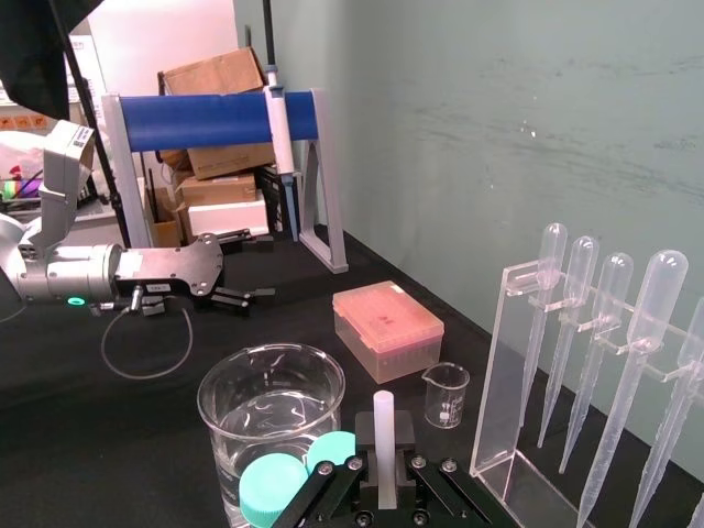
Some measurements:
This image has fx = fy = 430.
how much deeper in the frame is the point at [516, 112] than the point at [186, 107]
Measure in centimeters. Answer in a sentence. It's 19.9 centimeters farther away.
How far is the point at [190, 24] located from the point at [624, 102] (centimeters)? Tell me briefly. Estimated: 247.8 centimeters.
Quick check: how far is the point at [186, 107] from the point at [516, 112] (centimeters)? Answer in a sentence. It comes to 55.3 centimeters.
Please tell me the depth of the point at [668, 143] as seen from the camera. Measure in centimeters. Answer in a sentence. It's 55.9 centimeters away.
